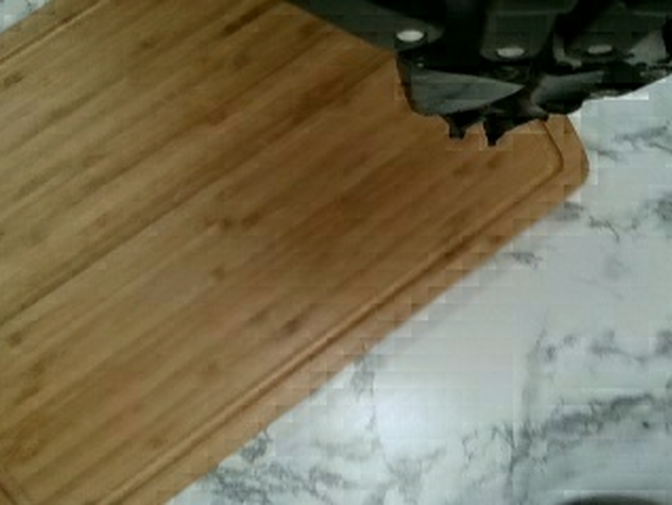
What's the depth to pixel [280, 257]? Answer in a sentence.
The depth is 39.1 cm.
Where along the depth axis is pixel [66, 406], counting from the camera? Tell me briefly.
Estimated at 37.7 cm.
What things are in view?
Cutting board, marbled surface, black gripper
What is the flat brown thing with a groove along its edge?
A wooden cutting board
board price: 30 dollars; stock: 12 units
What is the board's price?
The board's price is 30 dollars.
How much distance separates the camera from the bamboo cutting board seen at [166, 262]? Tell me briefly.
39.2 cm, roughly.
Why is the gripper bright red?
It isn't red; it's black.
